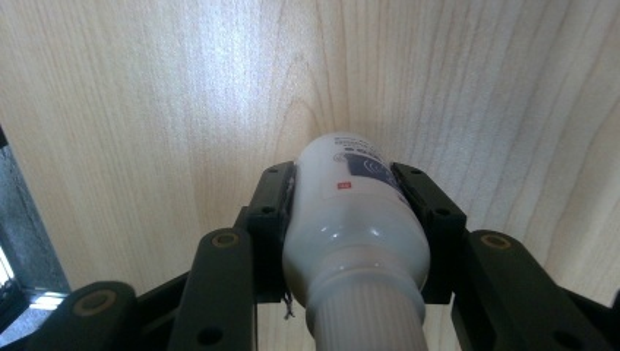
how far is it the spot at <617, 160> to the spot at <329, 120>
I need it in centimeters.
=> My estimate is 11.3 cm.
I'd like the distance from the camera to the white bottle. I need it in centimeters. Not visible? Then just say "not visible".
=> Somewhere near 6.7 cm.
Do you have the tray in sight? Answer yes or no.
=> no
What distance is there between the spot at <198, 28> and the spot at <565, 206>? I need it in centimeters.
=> Looks like 16.2 cm.
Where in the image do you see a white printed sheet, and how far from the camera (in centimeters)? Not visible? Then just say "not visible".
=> not visible
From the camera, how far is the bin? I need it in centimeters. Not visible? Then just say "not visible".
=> not visible
